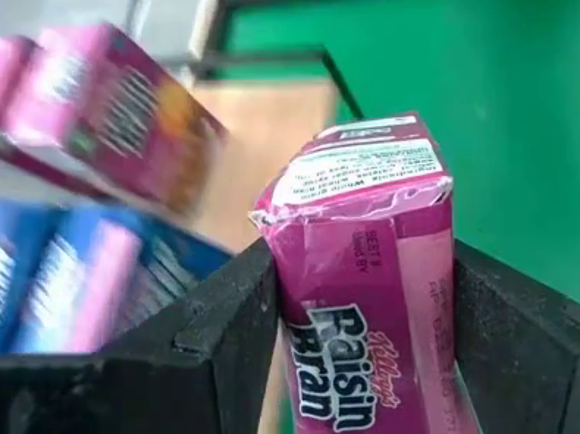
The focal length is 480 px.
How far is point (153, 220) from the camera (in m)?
0.201
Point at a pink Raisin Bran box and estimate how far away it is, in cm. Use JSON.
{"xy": [360, 258], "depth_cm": 8.9}
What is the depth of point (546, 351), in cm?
6.4
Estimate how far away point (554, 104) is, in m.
0.422
